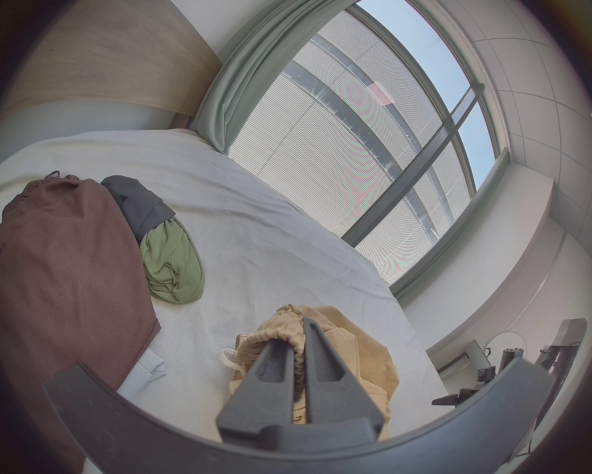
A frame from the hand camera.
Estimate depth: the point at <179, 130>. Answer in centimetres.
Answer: The camera is 64.8cm from the point at <179, 130>.
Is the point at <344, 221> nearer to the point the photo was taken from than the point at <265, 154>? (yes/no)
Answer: no
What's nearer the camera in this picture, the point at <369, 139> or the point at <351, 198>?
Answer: The nearer one is the point at <369, 139>.
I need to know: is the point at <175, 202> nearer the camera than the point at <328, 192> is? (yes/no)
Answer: yes
